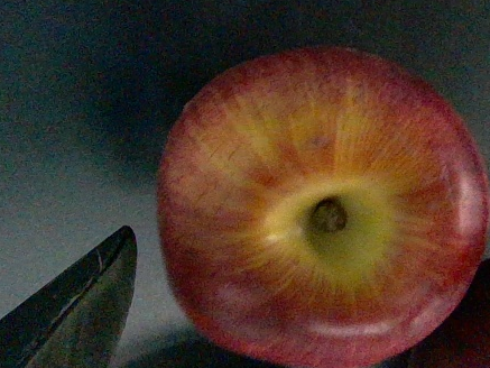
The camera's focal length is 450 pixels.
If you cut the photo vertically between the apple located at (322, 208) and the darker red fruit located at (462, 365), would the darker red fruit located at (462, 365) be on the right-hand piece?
yes
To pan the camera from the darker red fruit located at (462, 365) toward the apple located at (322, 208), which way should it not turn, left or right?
right
